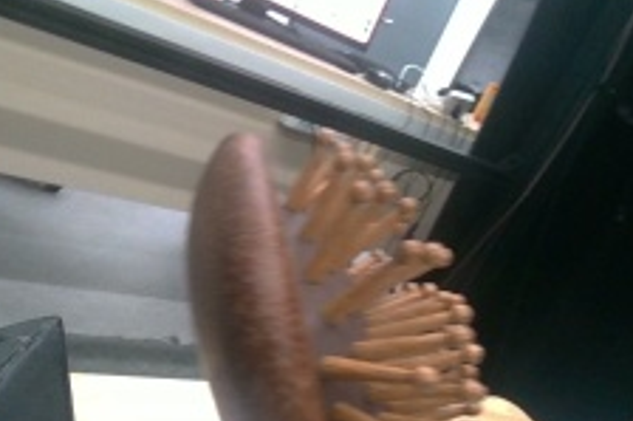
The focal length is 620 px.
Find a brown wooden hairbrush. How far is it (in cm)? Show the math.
Position in the image: (343, 354)
Opposite edges: (219, 402), (475, 375)
Apparent size = √((475 - 219)² + (402 - 375)²) = 257 px
True size ≈ 3.3 cm
Distance = focal length · true size / apparent size = 620 · 3.3 / 257 = 8.0 cm
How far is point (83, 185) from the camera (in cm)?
131.4
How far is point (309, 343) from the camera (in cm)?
6.9
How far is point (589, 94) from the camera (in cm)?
121.4
